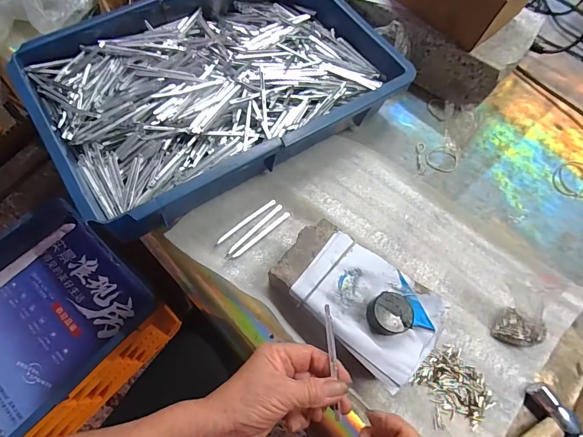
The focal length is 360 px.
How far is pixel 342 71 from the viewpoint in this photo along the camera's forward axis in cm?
48.4

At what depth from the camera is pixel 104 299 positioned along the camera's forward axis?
603 millimetres

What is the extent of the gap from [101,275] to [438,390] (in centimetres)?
55.7

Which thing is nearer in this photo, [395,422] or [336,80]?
[395,422]

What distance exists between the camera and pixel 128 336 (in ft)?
1.912

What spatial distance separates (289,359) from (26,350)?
1.683ft

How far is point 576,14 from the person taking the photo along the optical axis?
0.661 metres

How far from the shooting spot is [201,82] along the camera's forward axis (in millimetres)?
436

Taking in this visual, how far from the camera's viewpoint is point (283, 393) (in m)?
0.275

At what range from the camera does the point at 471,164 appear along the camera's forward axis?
0.515 metres

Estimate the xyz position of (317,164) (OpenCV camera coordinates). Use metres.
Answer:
(0.030, -0.069, 0.468)

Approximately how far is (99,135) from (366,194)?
0.329m

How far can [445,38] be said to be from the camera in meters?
0.494

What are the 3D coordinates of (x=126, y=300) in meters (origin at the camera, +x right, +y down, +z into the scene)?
(-0.301, 0.150, 0.613)

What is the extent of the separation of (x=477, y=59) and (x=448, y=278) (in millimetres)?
281

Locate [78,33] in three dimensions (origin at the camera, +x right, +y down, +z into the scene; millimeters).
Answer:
(-267, -232, 419)

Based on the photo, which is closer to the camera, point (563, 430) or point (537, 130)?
point (563, 430)

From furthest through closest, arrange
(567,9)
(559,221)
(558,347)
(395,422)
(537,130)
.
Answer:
(567,9) > (537,130) > (559,221) > (558,347) > (395,422)

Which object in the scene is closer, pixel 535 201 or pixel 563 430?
pixel 563 430

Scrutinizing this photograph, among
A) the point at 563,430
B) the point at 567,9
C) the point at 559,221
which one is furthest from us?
the point at 567,9

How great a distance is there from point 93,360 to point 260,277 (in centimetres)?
35.3

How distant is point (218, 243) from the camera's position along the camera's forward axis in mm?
408

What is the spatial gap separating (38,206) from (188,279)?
0.381 metres
